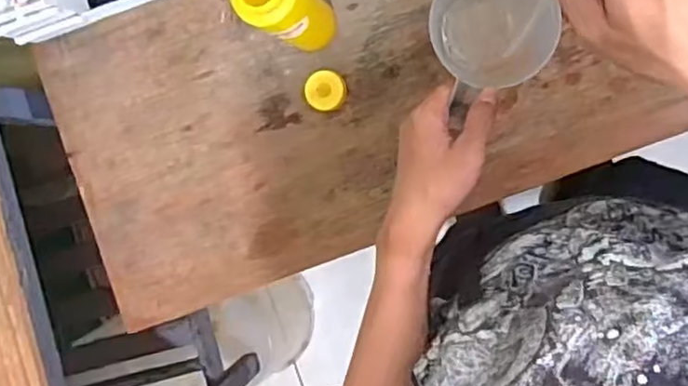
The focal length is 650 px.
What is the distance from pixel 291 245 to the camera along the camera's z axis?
749 mm

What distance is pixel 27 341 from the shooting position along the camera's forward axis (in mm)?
726

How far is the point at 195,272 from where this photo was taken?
2.533 ft

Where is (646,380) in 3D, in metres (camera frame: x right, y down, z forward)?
(0.133, 0.082, 0.289)

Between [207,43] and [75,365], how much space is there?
0.726 m

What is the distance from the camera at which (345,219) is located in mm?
723

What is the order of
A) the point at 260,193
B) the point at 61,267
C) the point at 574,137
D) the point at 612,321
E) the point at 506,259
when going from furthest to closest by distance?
the point at 61,267 → the point at 260,193 → the point at 574,137 → the point at 506,259 → the point at 612,321

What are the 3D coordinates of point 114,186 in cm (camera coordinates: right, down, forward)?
(-26.4, -1.0, 77.5)

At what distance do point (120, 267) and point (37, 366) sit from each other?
0.418ft

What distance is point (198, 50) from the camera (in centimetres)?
74.9

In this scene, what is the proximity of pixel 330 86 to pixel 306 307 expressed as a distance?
90.0 centimetres

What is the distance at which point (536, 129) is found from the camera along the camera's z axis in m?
0.682

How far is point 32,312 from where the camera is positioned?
74.4 centimetres

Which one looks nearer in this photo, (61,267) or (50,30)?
(50,30)

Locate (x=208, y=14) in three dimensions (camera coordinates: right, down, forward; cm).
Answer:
(-15.5, -20.5, 74.1)

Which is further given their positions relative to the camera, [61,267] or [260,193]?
[61,267]

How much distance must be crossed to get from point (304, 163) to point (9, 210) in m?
0.332

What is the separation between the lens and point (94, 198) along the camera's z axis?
77.8 centimetres

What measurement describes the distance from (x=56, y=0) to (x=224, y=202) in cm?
27.7

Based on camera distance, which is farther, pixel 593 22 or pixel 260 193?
pixel 260 193

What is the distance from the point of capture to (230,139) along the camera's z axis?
744mm

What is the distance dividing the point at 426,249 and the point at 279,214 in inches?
11.30

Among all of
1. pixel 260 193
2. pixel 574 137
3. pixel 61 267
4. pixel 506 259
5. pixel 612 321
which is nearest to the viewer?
pixel 612 321
